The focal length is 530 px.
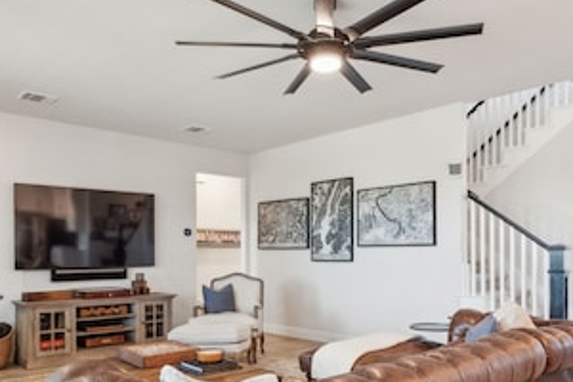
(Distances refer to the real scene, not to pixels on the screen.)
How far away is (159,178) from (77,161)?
104 centimetres

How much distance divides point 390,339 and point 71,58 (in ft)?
10.4

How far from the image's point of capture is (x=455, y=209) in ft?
17.9

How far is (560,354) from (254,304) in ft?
12.0

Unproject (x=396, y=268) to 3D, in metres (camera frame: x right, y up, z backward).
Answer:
(1.26, -0.91, -5.91)

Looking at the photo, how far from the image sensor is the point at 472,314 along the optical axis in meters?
3.72

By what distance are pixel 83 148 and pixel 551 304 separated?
522cm

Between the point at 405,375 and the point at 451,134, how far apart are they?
13.8ft

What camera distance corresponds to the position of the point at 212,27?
11.8 ft

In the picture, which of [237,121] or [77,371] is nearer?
[77,371]

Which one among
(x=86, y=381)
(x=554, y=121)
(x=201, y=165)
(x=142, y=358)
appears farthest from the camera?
(x=201, y=165)

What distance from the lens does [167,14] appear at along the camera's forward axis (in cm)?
342

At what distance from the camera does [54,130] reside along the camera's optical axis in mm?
5989

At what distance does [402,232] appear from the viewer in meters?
5.88

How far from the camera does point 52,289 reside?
5690 millimetres

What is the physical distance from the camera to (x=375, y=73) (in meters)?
4.56

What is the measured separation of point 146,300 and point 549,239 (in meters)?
4.53

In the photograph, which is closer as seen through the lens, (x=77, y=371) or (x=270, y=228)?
(x=77, y=371)

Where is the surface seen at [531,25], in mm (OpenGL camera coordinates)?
(1589, 1037, -3555)

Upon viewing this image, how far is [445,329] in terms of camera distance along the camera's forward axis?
4.37 meters

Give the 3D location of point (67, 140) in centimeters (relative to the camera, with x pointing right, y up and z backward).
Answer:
(-246, 53, -608)

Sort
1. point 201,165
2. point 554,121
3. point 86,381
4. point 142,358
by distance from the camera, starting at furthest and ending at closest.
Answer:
1. point 201,165
2. point 554,121
3. point 142,358
4. point 86,381

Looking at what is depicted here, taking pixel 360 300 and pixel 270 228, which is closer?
pixel 360 300
